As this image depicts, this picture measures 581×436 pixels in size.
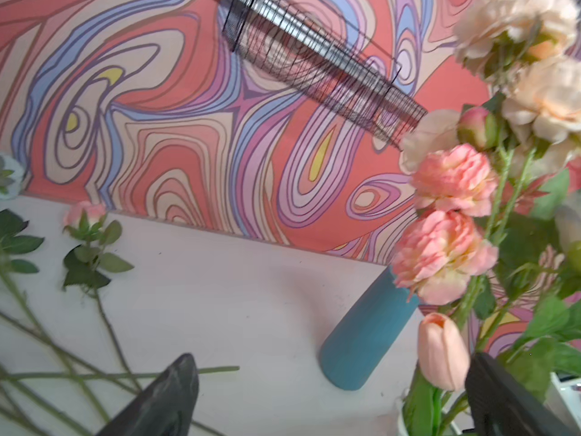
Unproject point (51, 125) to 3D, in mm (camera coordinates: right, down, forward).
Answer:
(-402, -150, 572)

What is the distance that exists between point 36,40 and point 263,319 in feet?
1.816

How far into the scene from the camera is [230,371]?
0.484m

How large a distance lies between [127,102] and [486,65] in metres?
0.585

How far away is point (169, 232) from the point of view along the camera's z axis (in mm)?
665

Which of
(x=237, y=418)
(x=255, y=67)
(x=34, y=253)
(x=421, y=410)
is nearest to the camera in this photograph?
(x=421, y=410)

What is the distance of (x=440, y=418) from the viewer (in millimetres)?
220

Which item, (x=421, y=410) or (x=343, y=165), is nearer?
(x=421, y=410)

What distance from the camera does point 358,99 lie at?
0.691 metres

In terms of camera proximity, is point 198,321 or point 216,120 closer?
point 198,321

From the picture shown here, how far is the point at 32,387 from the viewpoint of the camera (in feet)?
1.238

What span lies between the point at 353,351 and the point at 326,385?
0.255 feet

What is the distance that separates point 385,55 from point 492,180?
56.1 centimetres

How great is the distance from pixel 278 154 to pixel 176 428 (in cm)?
65.9

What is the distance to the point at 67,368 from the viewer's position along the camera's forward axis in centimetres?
40.4

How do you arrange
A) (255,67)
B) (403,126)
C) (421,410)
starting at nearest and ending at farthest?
(421,410) → (255,67) → (403,126)

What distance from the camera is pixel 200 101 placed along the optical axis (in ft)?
2.014

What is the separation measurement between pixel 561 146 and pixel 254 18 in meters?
0.525

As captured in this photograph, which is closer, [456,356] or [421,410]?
[456,356]

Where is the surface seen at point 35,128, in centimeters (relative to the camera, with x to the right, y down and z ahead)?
(-42.3, -14.4, 56.9)

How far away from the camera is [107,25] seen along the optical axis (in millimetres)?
516

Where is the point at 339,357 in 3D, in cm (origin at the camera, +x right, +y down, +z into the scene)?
(8.8, 22.6, 53.3)

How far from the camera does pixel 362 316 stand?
50.7cm
